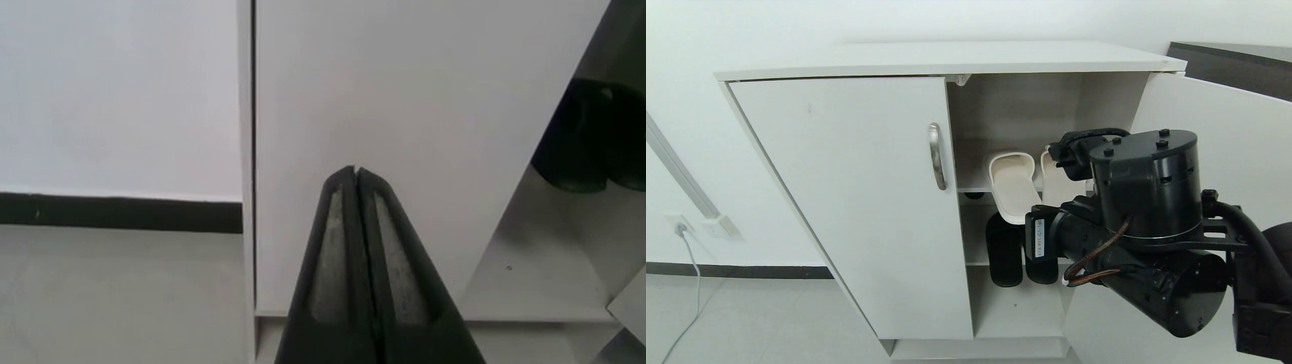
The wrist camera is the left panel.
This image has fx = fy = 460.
[request] What's nearer the camera in this picture, the black slippers seen at (607, 142) or pixel (602, 244)?
[A] pixel (602, 244)
[B] the black slippers seen at (607, 142)
[reply] B
[request] Depth estimate for pixel (264, 289), please.
[A] 25.3cm
[B] 144.5cm
[C] 45.2cm
[D] 80.9cm
[reply] C
[request] Given pixel (281, 55) and pixel (236, 328), return the one farther from the camera.
[A] pixel (281, 55)
[B] pixel (236, 328)
[reply] B
[request] Find the distance between pixel (113, 162) and the camera.
[A] 65.8cm
[B] 136.1cm
[reply] A
[request] From this vantage point, how far off is pixel (24, 250)?
[A] 68.2cm
[B] 151.5cm
[C] 225.8cm
[D] 101.7cm
[reply] A
